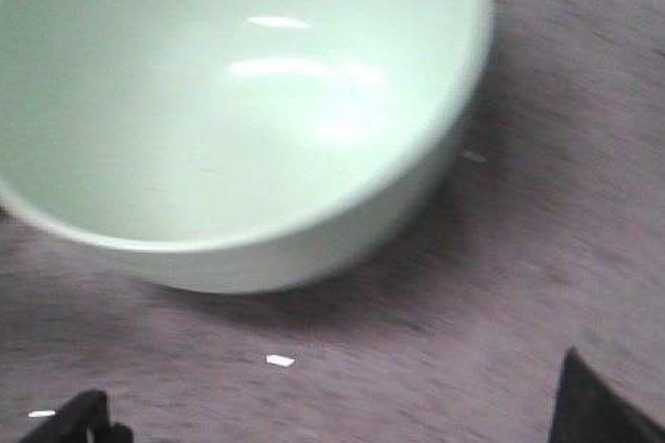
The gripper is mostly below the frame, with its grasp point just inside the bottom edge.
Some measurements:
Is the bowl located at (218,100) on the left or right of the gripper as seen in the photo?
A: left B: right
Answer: A: left
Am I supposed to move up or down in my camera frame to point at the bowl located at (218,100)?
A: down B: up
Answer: B: up
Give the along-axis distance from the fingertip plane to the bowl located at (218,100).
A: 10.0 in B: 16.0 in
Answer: A: 10.0 in
